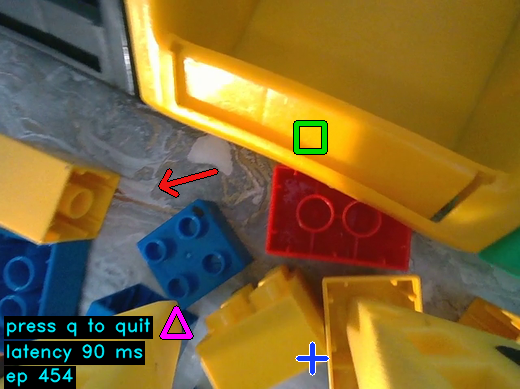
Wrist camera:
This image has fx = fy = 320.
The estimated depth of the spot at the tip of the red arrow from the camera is 14.3 cm.
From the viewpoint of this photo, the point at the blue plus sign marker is 8.7 cm away.
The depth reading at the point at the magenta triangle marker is 8.9 cm.
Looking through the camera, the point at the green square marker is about 9.5 cm away.
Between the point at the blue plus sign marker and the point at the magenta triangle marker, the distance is 3.9 cm.
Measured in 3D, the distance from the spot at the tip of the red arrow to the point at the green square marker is 7.8 cm.
